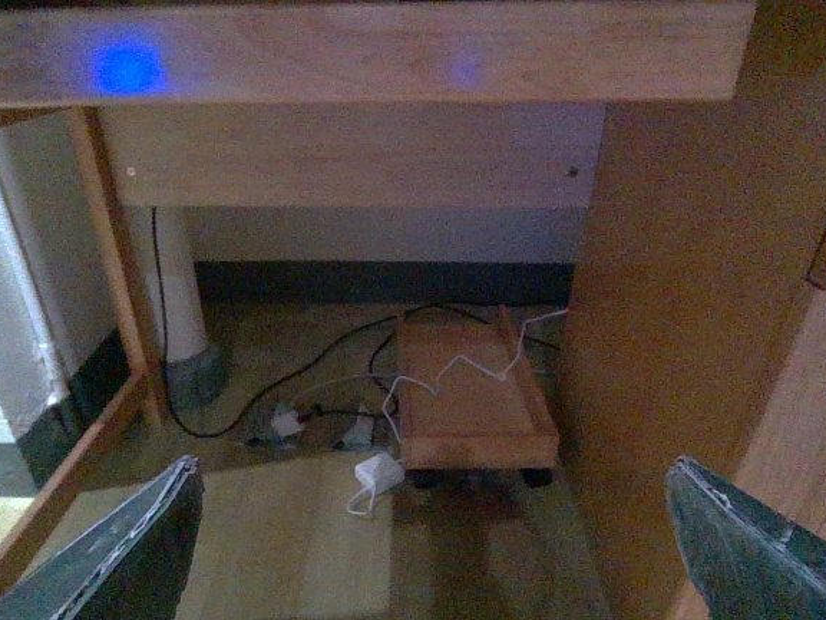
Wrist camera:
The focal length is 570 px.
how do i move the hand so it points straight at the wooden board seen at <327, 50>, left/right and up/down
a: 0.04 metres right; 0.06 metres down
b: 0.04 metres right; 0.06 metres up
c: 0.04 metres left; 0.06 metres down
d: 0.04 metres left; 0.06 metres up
d

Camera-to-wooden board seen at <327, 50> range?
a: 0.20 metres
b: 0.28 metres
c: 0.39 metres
b

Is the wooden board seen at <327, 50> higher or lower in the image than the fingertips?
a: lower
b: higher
b

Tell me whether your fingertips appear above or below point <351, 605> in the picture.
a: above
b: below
a

